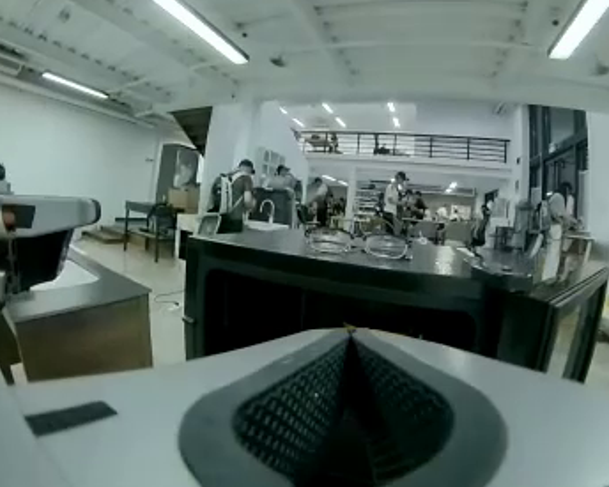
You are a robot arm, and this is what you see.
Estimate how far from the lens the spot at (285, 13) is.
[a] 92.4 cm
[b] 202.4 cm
[b] 202.4 cm

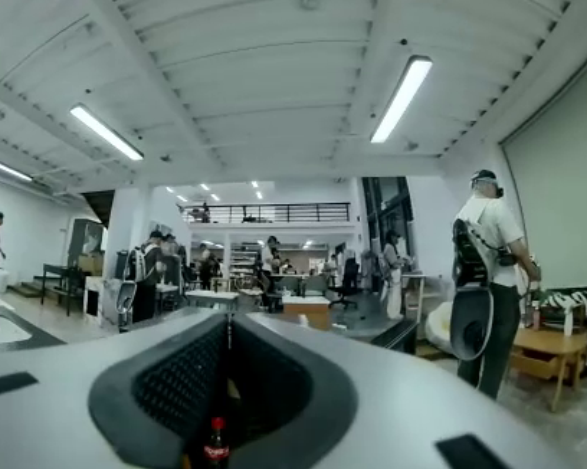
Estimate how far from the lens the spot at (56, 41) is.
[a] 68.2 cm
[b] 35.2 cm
[a] 68.2 cm

